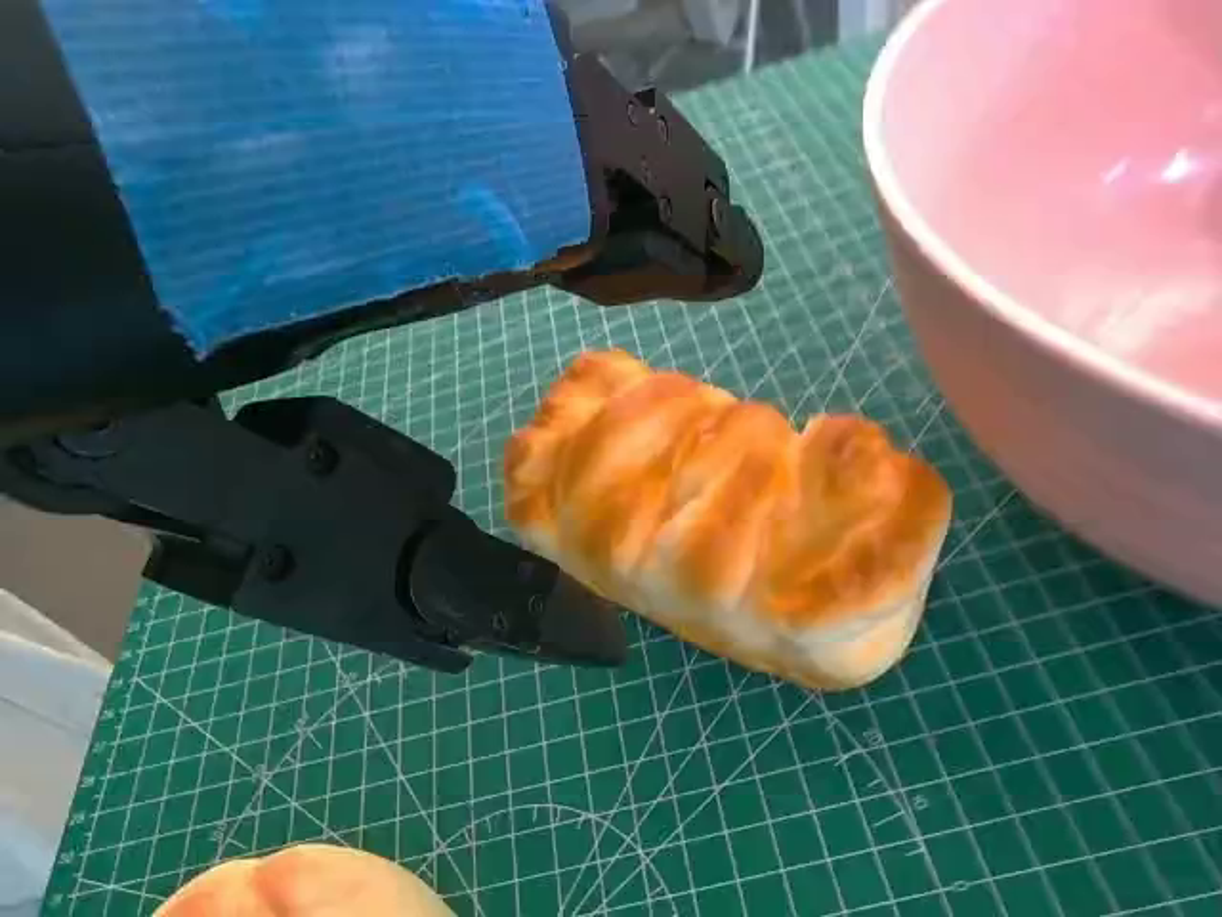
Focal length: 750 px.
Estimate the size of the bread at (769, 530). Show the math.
Real size ≈ 10.1 cm
Endpoints: (509, 447), (928, 582)
Size in the image = √((928 - 509)² + (582 - 447)²) = 440 px
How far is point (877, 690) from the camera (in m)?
0.173
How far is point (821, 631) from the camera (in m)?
0.149
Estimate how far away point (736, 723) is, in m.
0.177
